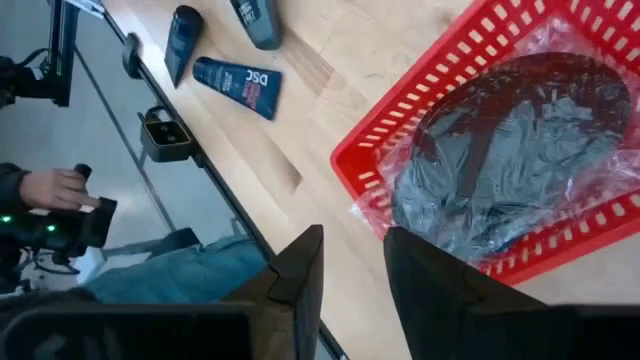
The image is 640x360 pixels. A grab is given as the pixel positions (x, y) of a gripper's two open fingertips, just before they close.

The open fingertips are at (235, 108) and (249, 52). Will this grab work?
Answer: Yes

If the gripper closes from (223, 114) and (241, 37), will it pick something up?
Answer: Yes

